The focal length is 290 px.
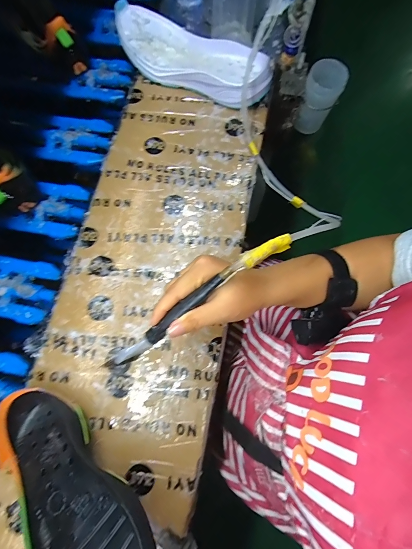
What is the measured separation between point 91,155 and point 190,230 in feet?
0.809

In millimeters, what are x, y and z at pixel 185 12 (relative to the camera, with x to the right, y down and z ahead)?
(-39, -508, 561)

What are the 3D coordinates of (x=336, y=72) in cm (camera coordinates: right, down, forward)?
(26.3, -40.7, 58.3)

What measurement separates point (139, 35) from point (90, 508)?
2.181ft

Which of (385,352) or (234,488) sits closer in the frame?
(385,352)

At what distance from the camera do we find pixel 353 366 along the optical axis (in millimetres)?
216

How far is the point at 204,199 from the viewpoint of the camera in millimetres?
435

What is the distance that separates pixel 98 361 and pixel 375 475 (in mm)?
312

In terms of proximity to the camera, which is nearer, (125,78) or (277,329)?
(277,329)

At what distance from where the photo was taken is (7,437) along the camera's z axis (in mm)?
320

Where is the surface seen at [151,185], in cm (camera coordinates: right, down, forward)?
(-8.3, -13.6, 44.4)

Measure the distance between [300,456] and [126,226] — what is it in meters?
0.348

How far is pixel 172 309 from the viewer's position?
0.270 metres

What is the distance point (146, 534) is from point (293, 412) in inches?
6.06

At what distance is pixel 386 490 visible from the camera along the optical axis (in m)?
0.169

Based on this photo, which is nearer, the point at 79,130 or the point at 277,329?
the point at 277,329

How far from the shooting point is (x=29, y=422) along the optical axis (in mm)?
337

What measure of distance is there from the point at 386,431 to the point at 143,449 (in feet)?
0.904

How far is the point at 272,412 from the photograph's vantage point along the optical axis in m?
0.348

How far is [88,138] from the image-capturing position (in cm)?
51.3

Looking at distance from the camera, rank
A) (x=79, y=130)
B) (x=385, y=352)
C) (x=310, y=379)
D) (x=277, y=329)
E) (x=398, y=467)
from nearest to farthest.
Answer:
(x=398, y=467) → (x=385, y=352) → (x=310, y=379) → (x=277, y=329) → (x=79, y=130)

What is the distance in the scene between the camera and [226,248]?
41.7 centimetres

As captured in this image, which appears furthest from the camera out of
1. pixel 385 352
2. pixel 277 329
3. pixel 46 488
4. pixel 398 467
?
pixel 277 329
